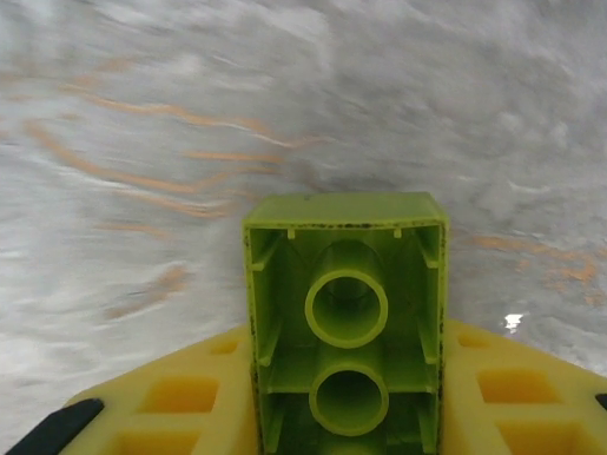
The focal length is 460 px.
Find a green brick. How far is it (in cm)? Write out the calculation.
Location: (347, 269)
Edge pixels: (251, 324), (442, 324)
Apparent size = 442 - 251 = 191 px
Physical size ≈ 3.0 cm
Distance from the camera = focal length × physical size / apparent size = 460 × 3.0 / 191 = 7.2 cm
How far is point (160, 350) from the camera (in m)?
0.114
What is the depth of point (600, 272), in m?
0.106
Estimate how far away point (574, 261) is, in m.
0.106
